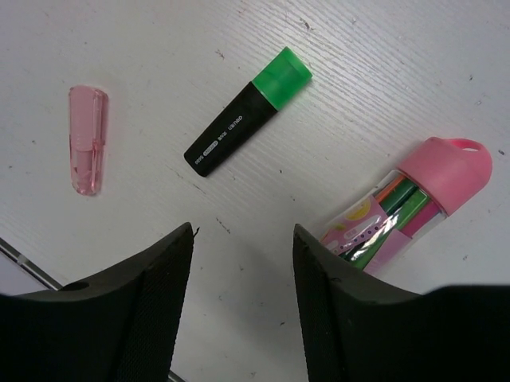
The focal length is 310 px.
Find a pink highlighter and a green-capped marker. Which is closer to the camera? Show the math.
Pink highlighter: pixel (86, 139), depth ≈ 24.0 cm
Green-capped marker: pixel (247, 111), depth ≈ 21.0 cm
Depths: 21.0 < 24.0
Closer: green-capped marker
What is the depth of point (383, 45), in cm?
20.0
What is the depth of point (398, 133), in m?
0.208
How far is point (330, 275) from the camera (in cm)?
8.7
